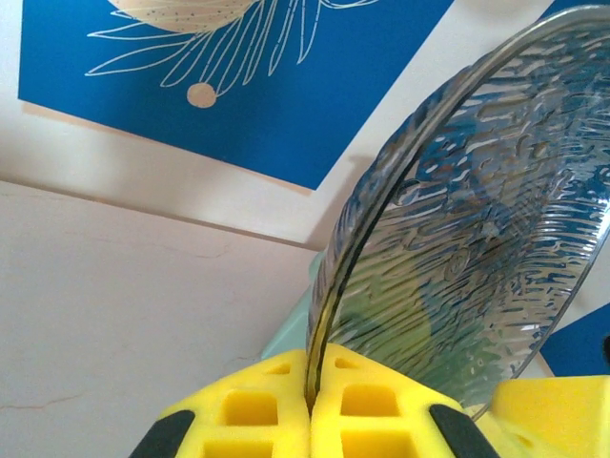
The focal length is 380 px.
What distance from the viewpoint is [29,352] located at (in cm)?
38.3

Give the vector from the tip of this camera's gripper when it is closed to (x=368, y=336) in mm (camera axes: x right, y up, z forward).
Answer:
(18, 2, 22)

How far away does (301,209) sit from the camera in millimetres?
662

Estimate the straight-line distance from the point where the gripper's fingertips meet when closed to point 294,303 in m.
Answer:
0.528

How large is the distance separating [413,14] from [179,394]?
52.9cm

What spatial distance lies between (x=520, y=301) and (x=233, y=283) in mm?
471

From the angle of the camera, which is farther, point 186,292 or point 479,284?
point 186,292

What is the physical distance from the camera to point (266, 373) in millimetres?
77

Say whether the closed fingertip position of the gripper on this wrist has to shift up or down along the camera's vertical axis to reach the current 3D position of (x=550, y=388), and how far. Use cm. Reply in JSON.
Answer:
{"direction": "down", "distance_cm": 2.1}

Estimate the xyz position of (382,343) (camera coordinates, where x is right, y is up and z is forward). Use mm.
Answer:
(25, -37, 121)

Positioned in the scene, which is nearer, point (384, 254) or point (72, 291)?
point (384, 254)

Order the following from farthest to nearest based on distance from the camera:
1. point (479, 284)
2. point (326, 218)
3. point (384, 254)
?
point (326, 218) > point (479, 284) > point (384, 254)

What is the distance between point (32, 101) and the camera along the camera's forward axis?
438mm

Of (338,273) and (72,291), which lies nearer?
(338,273)

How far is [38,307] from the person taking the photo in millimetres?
415

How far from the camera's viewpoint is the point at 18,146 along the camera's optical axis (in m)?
0.474

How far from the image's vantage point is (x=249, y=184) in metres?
0.597

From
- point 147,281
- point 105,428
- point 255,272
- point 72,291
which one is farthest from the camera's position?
point 255,272

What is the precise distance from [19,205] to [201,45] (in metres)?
0.316

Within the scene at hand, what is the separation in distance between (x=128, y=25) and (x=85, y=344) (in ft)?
1.159

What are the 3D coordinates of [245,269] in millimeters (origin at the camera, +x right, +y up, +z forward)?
(-98, -67, 610)

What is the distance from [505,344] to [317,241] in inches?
23.08

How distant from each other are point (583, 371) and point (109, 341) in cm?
71.0

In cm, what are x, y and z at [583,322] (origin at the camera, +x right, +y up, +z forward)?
(46.5, -15.6, 62.0)

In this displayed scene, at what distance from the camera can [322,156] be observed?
584mm

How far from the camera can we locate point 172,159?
1.756ft

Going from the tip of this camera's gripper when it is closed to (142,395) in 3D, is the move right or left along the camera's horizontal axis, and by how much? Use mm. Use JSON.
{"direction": "left", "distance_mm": 181}
